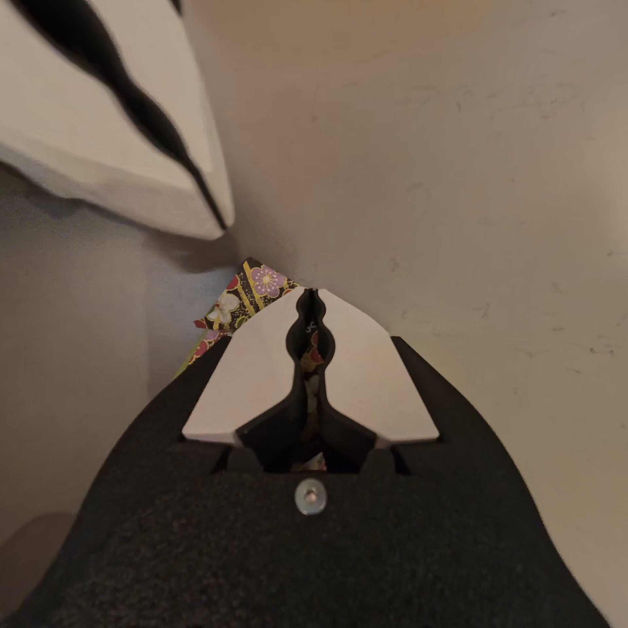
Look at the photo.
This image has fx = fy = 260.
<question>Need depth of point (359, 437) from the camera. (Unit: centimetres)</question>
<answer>Roughly 6.6 cm.</answer>
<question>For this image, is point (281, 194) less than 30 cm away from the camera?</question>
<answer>Yes.</answer>
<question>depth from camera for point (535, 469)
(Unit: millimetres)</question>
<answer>Roughly 144 mm.</answer>
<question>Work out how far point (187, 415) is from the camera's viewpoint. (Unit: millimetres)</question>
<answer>Roughly 67 mm.</answer>
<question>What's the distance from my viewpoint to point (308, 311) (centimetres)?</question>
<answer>Roughly 12.3 cm.</answer>
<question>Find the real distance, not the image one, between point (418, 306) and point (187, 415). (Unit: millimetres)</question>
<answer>Roughly 125 mm.</answer>
